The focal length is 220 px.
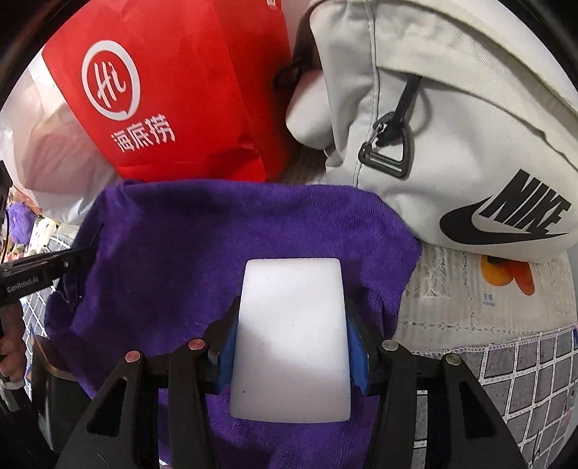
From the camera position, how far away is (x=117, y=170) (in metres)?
0.210

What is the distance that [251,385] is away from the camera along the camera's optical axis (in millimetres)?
80

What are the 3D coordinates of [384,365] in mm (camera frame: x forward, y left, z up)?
(67, -33, -43)

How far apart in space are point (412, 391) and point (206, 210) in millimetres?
193

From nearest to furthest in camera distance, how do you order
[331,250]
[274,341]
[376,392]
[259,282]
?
[376,392] → [274,341] → [259,282] → [331,250]

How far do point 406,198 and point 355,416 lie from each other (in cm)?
13.3

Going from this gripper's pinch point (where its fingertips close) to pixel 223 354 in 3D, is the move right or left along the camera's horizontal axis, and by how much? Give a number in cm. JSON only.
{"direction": "left", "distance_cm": 2.7}

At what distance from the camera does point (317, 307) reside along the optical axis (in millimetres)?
104

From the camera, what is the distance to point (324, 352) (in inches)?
3.49

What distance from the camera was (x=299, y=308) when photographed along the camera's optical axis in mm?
104

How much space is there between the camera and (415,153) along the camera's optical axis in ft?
0.349

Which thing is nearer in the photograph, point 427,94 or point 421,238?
point 427,94

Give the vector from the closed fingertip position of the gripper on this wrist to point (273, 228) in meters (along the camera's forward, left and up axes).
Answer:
(0.042, 0.016, 0.049)

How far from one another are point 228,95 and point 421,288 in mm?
190

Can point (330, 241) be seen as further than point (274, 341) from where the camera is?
Yes

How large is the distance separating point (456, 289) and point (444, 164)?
0.327 ft

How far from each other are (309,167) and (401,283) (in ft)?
0.486

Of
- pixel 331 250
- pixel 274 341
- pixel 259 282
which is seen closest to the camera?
pixel 274 341

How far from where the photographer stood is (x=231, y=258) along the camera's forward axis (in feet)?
0.562

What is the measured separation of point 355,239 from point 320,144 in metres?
0.076

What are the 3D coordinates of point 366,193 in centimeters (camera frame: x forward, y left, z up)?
(13.6, -4.7, 3.4)

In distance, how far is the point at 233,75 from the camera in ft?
0.334

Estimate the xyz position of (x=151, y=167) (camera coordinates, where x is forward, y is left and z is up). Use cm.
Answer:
(18.5, 14.7, 8.0)

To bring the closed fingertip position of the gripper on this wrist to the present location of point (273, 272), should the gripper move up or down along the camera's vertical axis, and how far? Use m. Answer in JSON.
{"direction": "up", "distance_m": 0.022}

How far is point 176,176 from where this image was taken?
18.8 centimetres

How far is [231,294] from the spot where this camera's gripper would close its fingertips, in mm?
54
